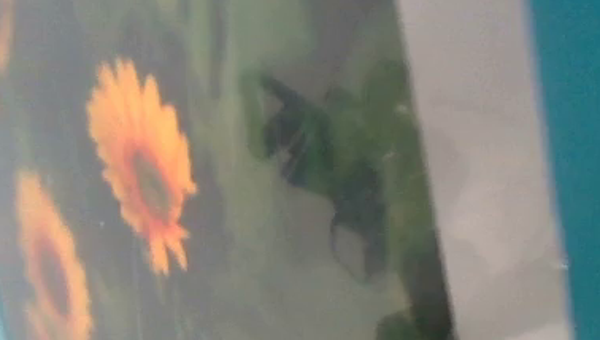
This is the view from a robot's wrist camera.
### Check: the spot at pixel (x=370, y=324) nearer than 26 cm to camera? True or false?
True.

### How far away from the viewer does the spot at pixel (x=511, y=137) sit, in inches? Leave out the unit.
3.8

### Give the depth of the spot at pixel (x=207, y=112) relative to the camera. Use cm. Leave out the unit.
16.2

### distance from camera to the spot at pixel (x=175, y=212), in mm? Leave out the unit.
180

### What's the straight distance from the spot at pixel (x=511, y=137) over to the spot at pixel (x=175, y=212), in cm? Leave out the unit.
10.4

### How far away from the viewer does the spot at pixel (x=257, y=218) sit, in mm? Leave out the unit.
156

